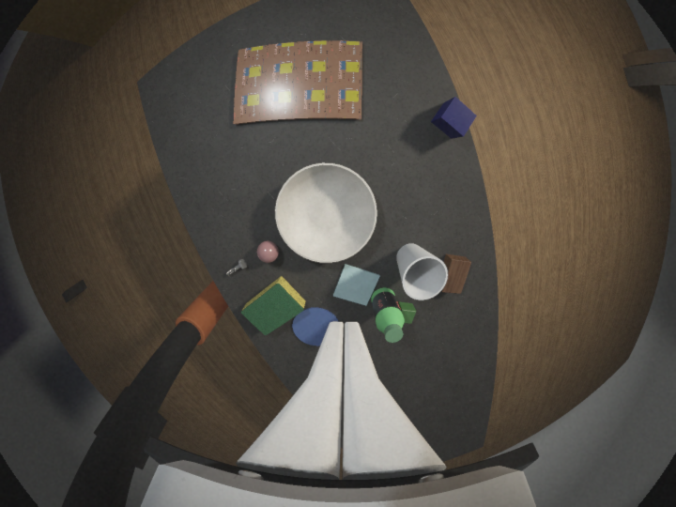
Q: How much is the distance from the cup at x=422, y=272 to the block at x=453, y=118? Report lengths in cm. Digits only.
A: 27.9
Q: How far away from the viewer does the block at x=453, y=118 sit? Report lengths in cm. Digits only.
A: 32.1
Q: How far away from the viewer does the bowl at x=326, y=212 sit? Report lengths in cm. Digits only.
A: 42.4
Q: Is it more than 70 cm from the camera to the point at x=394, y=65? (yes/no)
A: No.
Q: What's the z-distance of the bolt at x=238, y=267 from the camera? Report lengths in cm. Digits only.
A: 45.2
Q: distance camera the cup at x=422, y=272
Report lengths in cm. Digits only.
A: 43.4
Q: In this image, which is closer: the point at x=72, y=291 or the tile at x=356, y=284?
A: tile at x=356, y=284
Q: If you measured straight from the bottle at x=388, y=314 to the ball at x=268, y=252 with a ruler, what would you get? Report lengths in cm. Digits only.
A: 23.3
